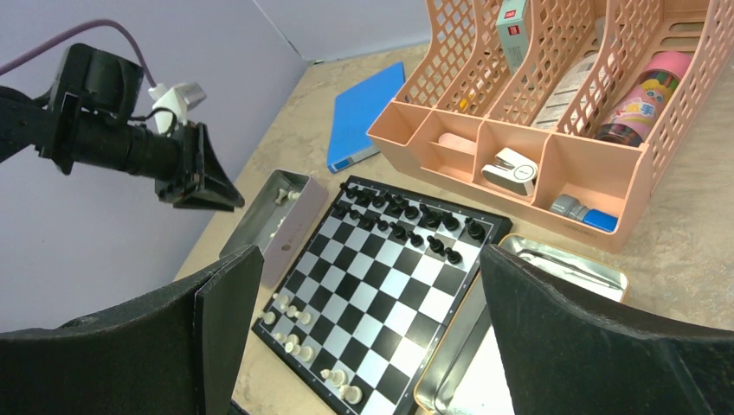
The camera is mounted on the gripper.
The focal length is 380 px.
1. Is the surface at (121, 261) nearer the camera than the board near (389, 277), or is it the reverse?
board near (389, 277)
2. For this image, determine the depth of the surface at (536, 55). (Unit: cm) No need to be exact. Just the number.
45
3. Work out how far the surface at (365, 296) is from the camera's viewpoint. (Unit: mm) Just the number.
474
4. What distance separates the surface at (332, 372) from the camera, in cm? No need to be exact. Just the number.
43
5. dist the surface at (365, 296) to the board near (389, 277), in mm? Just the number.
39
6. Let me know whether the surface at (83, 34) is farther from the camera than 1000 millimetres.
No.
